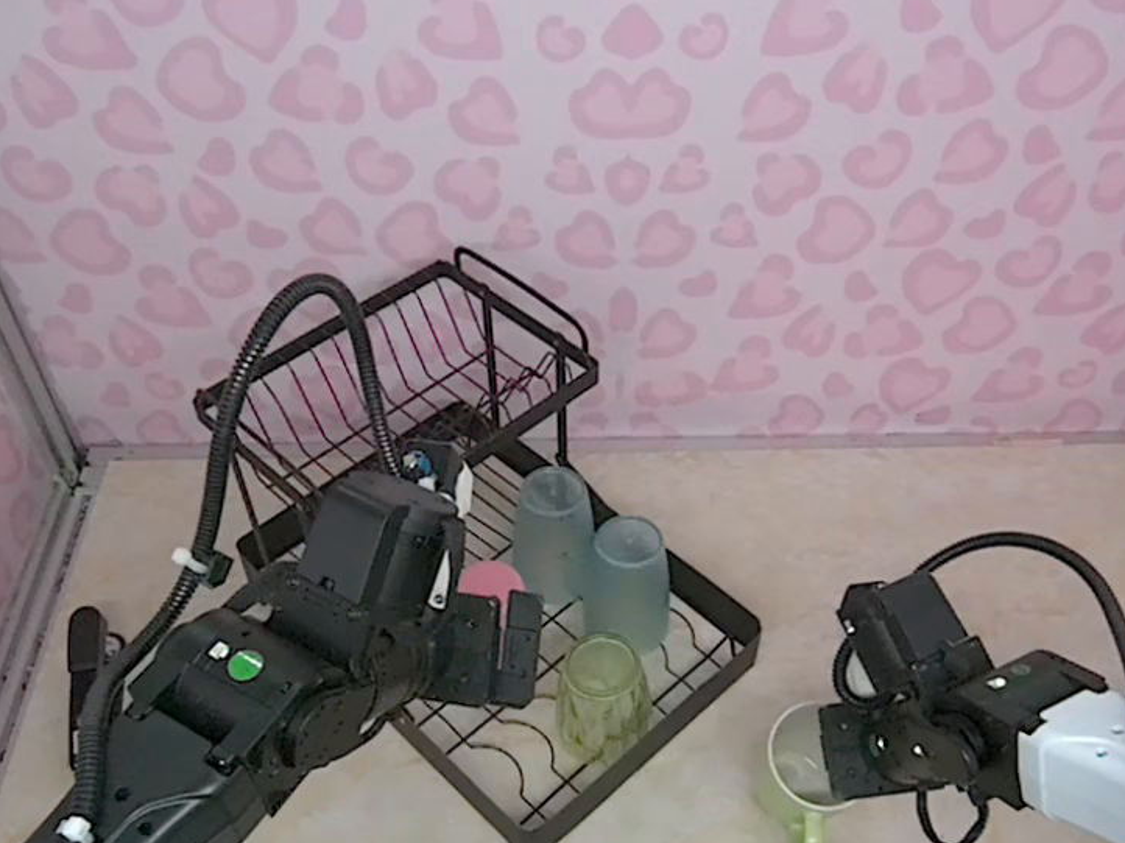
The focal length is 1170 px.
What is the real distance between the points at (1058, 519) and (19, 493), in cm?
105.5
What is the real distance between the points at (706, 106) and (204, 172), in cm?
43.9
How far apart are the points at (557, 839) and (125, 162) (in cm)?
68.0
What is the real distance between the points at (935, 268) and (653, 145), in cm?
30.4
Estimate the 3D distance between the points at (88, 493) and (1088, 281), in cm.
102.4
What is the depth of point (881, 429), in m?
1.256
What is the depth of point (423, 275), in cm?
103.1
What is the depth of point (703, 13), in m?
0.928
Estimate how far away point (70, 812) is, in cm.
46.3
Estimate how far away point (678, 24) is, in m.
0.932
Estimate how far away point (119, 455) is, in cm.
125.3
